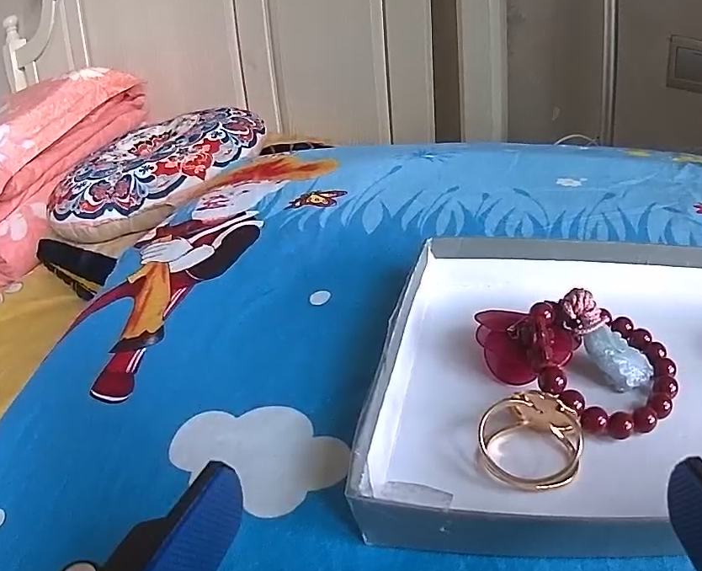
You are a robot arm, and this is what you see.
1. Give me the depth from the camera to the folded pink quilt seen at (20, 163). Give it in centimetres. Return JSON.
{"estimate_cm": 84}
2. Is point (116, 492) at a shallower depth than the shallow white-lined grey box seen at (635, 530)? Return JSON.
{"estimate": false}
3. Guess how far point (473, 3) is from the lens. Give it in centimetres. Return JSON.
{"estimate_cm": 70}
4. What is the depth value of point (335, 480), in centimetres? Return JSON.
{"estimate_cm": 20}
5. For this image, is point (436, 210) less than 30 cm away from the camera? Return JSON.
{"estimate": false}
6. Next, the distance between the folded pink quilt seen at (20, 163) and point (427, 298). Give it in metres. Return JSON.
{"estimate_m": 0.93}
